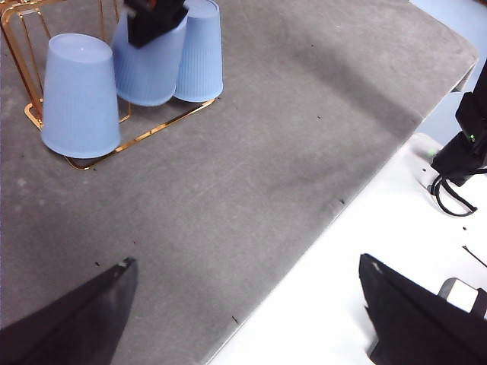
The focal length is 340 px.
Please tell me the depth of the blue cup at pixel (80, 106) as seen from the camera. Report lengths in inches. 13.4 inches
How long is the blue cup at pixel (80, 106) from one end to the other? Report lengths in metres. 0.127 metres
